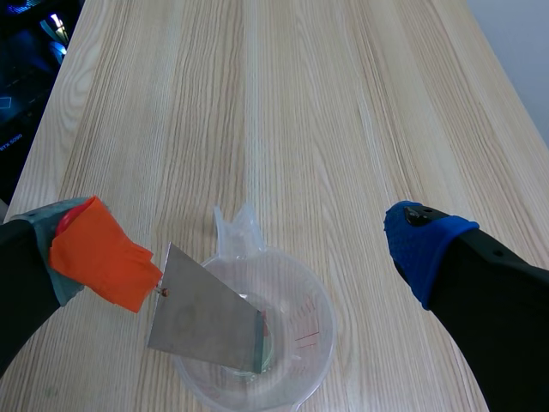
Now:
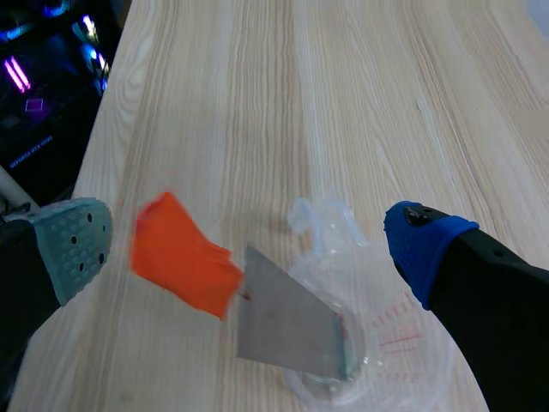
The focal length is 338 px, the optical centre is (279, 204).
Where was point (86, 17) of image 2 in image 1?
[53, 15]
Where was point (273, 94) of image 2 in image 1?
[216, 101]
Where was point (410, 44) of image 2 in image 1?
[358, 50]
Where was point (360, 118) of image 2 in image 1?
[301, 124]
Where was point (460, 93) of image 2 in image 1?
[401, 100]
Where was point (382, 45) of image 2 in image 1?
[330, 51]
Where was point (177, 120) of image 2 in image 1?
[119, 127]
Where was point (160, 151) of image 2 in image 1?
[101, 157]
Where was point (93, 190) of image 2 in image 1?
[31, 199]
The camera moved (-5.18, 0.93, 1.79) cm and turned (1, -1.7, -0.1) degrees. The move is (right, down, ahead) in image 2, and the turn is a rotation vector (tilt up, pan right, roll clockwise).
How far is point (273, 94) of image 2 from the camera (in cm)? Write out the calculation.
In image 1: (216, 101)
Lens distortion: small
Corrected for the turn = (216, 101) rotated by (-1, 1.7, 0.1) degrees = (227, 108)
Shift in x = 227 - 273 = -46 px
Pixels from centre = 227 - 279 = -52 px
Depth = (focal length * move right - pixels from centre * move ahead) / shift = (338 * (-5.18) - (-52) * 1.79) / (-46) = (-1750.84 - (-93.08)) / (-46) = -1657.76 / (-46) = 36.0 cm
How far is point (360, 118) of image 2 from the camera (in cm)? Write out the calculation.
In image 1: (301, 124)
Lens distortion: small
Corrected for the turn = (301, 124) rotated by (-1, 1.7, 0.1) degrees = (311, 130)
Shift in x = 311 - 360 = -49 px
Pixels from centre = 311 - 279 = 32 px
Depth = (focal length * move right - pixels from centre * move ahead) / shift = (338 * (-5.18) - 32 * 1.79) / (-49) = (-1750.84 - 57.28) / (-49) = -1808.12 / (-49) = 36.9 cm
